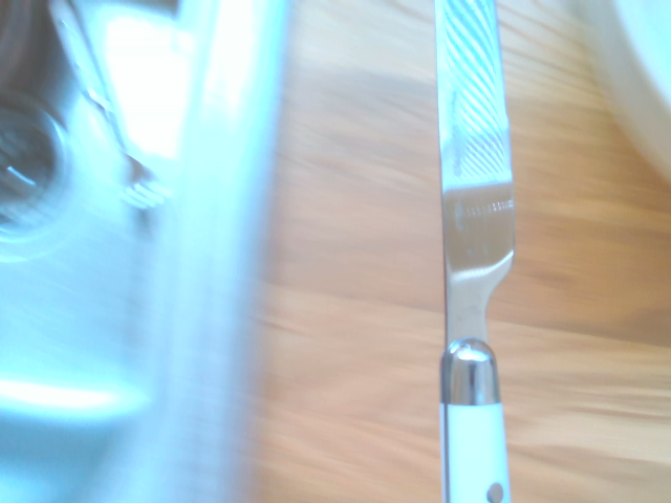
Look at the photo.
Give me the range from the camera to point (161, 215).
1: 241.4 centimeters
2: 116.5 centimeters
3: 56.2 centimeters
4: 27.1 centimeters
4
What distance is point (78, 250) from the camera at?
1: 26.9 centimeters
2: 53.6 centimeters
3: 13.5 centimeters
4: 6.8 centimeters
1
I want to know how far point (316, 449) is from the camera.
1: 14.7 centimeters
2: 8.3 centimeters
3: 46.8 centimeters
4: 26.3 centimeters
4
Straight-line distance, point (57, 148) to point (188, 45)?
1: 4.6 centimeters
2: 7.1 centimeters
2
Estimate the distance between the camera and point (370, 293).
1: 18.4 centimeters
2: 26.8 centimeters
3: 12.6 centimeters
4: 39.1 centimeters
2
camera to point (57, 148) distance pls
1: 18.8 centimeters
2: 27.3 centimeters
3: 39.5 centimeters
2
